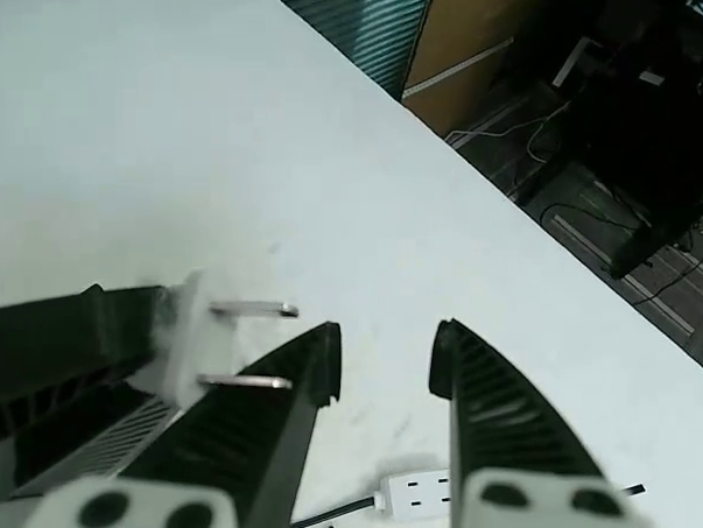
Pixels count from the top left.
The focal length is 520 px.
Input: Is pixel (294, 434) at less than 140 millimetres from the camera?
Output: Yes.
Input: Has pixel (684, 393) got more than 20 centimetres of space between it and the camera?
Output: Yes.
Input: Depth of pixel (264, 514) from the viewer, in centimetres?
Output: 8.4
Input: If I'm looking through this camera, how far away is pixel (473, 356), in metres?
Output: 0.114
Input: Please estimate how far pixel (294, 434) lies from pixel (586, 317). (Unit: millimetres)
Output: 425
